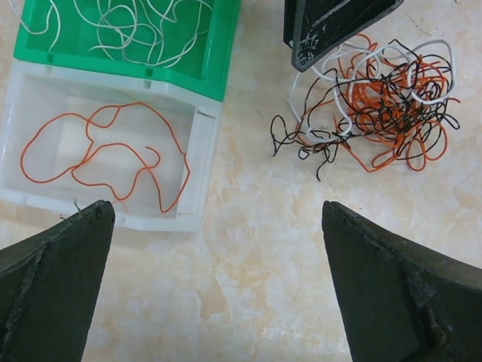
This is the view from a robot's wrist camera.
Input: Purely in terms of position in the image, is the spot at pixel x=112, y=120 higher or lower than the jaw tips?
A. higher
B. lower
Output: A
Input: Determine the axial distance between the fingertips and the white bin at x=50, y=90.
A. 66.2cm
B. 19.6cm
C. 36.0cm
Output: B
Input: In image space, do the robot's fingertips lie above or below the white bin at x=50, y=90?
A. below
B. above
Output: A
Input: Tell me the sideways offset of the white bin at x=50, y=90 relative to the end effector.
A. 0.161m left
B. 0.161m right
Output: A
